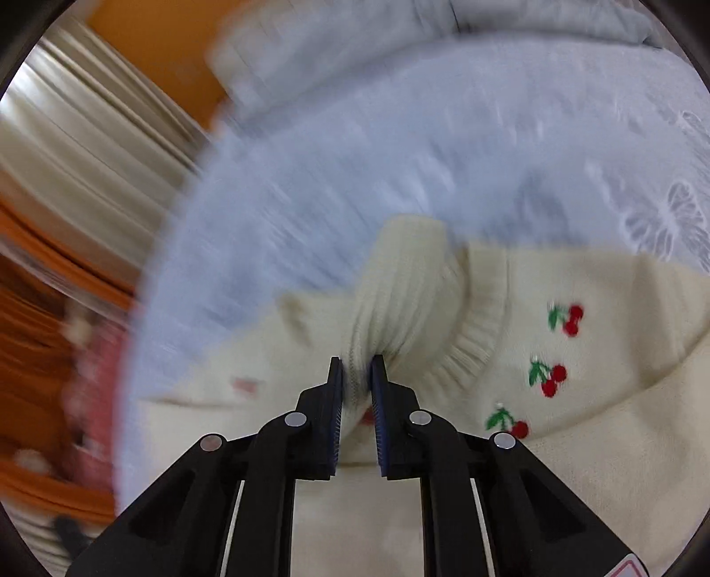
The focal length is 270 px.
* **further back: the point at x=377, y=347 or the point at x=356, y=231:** The point at x=356, y=231.
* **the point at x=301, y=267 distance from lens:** 10 inches.
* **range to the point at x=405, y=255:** 5 inches.
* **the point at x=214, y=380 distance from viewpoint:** 9 inches.
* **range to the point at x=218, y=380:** 9 inches.
